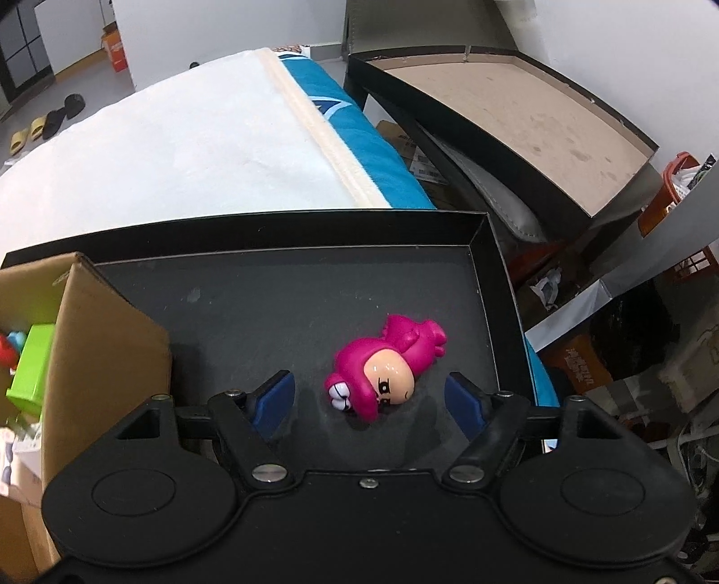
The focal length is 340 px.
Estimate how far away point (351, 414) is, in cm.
17.2
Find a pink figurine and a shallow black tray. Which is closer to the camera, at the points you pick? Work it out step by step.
Pink figurine: pixel (373, 372), depth ≈ 15.0 cm
Shallow black tray: pixel (250, 297), depth ≈ 19.6 cm
Depths: 15.0 < 19.6
Closer: pink figurine
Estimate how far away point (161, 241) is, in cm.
19.2
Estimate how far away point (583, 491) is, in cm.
4.4
